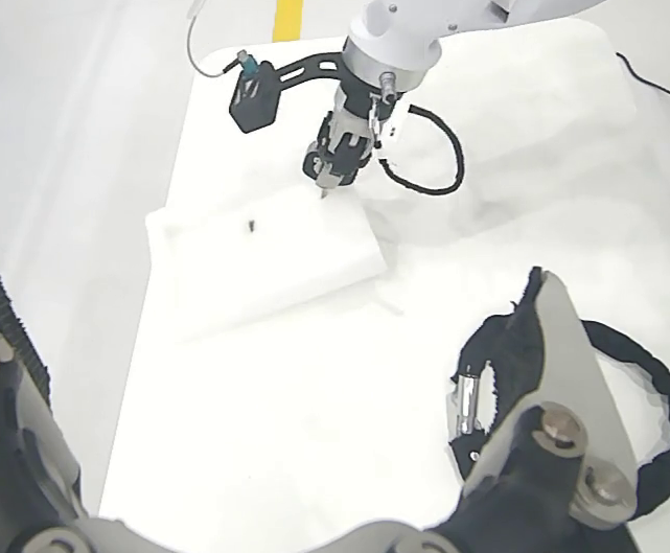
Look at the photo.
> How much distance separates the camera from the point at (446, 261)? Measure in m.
approximately 0.585 meters
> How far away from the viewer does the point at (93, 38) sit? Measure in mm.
approximately 1824 millimeters
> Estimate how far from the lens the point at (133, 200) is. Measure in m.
approximately 1.426 meters
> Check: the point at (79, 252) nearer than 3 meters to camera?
yes
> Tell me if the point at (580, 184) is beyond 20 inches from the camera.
yes
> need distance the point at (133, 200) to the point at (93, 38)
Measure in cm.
approximately 91.4 centimeters
